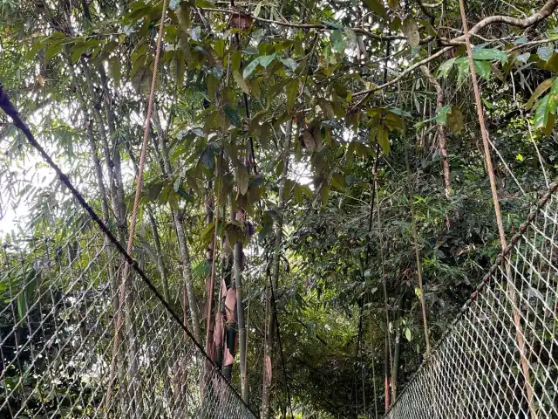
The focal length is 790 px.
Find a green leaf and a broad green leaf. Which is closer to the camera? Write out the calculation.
Green leaf: pixel (489, 54), depth ~ 326.3 cm
Broad green leaf: pixel (178, 68), depth ~ 387.8 cm
Compare the depths: 326.3 < 387.8
Closer to the camera: green leaf
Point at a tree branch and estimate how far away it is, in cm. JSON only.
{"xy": [313, 26], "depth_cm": 383.2}
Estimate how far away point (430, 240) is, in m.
5.632
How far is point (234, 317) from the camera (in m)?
5.599
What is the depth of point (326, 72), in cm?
414.0
